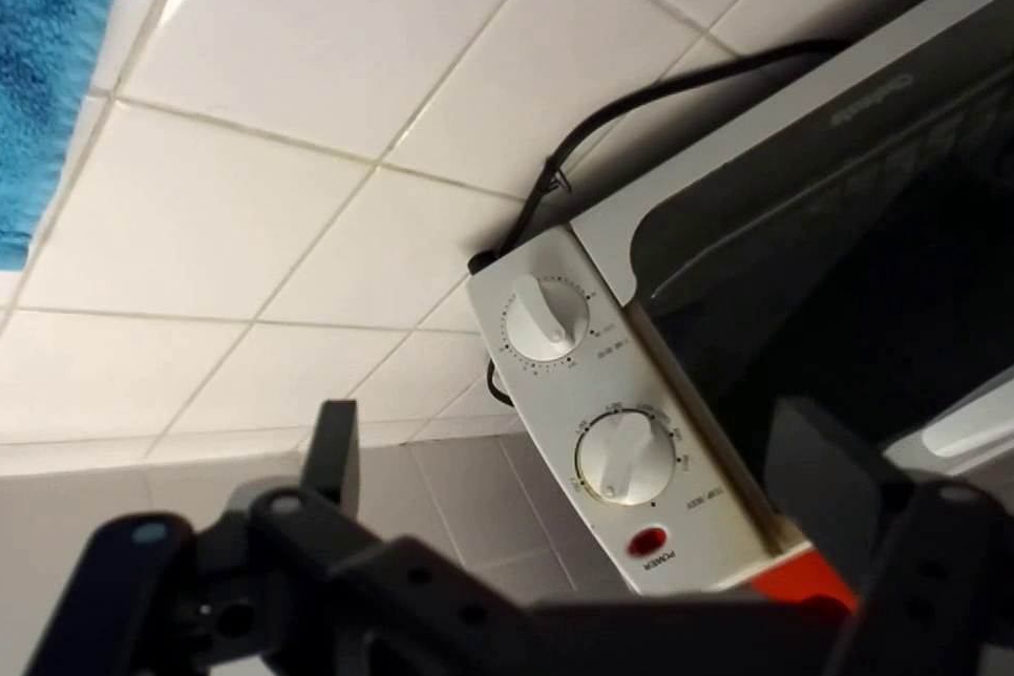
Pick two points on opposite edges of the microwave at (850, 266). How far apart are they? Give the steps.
Actual size: about 17.5 cm
Endpoints: (754, 107), (974, 469)
Size in pixels = sqrt((974 - 754)^2 + (469 - 107)^2) = 424 px
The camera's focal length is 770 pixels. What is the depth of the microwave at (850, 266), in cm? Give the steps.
Distance = focal length * actual size / size in pixels = 770 * 17.5 / 424 = 31.8 cm
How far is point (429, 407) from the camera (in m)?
0.56
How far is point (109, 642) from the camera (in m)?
0.09
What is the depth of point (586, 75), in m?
0.32
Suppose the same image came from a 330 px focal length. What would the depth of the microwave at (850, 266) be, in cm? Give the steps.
Distance = focal length * actual size / size in pixels = 330 * 17.5 / 424 = 13.6 cm
